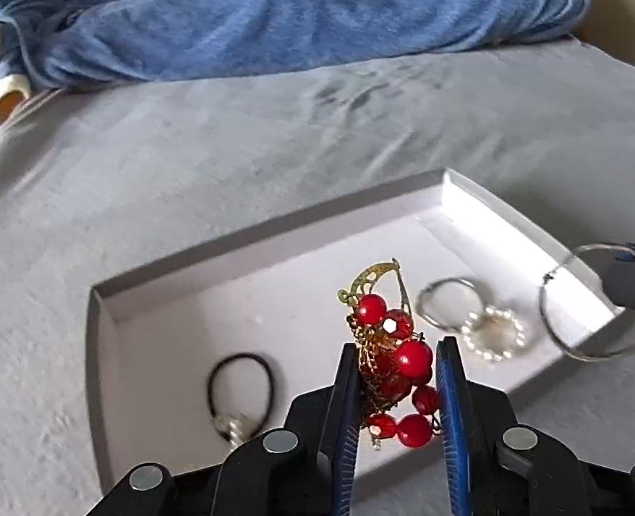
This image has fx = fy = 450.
Need to know the nearer one: point (284, 4) or point (496, 367). Reply in plain English. From the camera's viewpoint, the closer of point (284, 4) and point (496, 367) is point (496, 367).
Range to point (504, 38)? Reply in plain English. From where the picture was taken, point (504, 38) is about 82 cm away.
Judging from the image, how far is point (284, 4) from point (348, 258)? Reply in plain English. As the crow flies, point (284, 4) to point (348, 258) is 69 cm.
